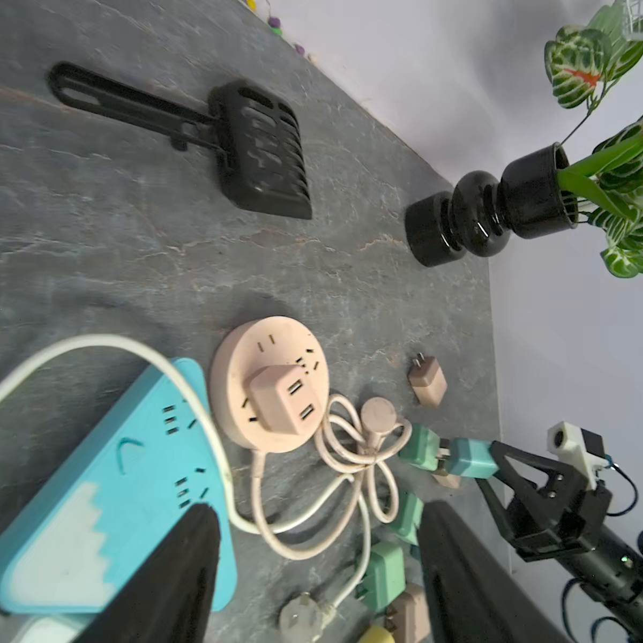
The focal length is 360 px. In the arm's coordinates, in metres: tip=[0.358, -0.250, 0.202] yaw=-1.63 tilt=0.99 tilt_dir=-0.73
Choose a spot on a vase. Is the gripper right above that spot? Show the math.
Vase: pixel (464, 219)
Where the gripper would land: (313, 521)
Error right in the image ≈ 0.337 m
Error up in the image ≈ 0.240 m
Image right, in the arm's axes = (cos(yaw), sin(yaw)) = (cos(-1.63), sin(-1.63)) = (-0.059, -0.998)
Image up, in the arm's axes = (-sin(yaw), cos(yaw)) = (0.998, -0.059)
Move = error right × image right + error up × image up = 0.337 × (-0.059, -0.998) + 0.240 × (0.998, -0.059) = (0.220, -0.350) m
Goal = tip + move = (0.358, -0.250) + (0.220, -0.350) = (0.578, -0.600) m
Length of the move = √(0.220² + (-0.350)²) = 0.413 m
Lined up (within 0.02 m)? 0.413 ≥ 0.02, so no
